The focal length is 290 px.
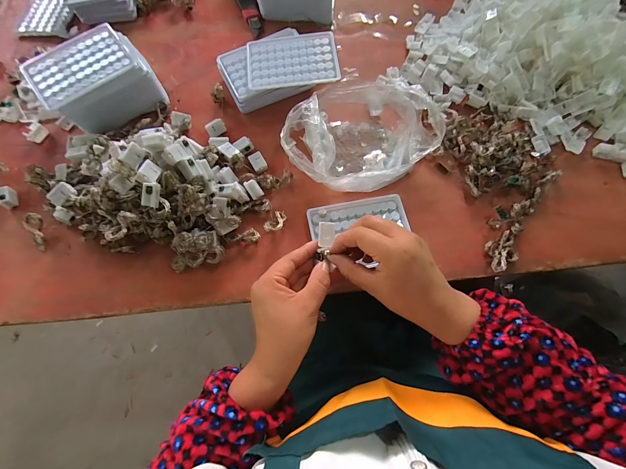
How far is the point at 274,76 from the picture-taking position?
0.412m

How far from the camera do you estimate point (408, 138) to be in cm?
40.9

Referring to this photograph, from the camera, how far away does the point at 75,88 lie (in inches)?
15.01

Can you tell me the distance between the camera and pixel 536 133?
44.3 centimetres

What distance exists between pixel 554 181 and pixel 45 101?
70.2 cm

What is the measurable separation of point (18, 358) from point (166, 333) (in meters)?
0.388

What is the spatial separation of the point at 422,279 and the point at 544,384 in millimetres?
133

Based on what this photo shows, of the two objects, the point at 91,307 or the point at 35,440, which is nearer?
the point at 91,307

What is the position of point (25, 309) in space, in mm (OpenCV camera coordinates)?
(-348, 90, 352)

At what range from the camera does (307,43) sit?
16.89 inches

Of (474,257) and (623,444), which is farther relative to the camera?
(474,257)

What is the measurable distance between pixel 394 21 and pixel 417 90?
0.742 ft

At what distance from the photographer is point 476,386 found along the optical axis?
0.282 meters

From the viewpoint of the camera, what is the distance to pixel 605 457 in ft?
0.742

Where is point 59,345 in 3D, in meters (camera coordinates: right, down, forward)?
(-0.707, 0.310, 0.811)

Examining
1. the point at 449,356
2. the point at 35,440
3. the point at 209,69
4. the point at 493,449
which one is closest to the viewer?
the point at 493,449

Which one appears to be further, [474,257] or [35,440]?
[35,440]

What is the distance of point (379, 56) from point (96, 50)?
1.399ft

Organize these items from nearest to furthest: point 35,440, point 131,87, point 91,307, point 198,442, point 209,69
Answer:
point 198,442 → point 91,307 → point 131,87 → point 209,69 → point 35,440

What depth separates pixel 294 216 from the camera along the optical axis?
0.400 m

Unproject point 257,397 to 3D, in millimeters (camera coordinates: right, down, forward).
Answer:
(-49, 145, 259)

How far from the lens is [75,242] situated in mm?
390

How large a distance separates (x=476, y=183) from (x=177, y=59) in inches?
20.38
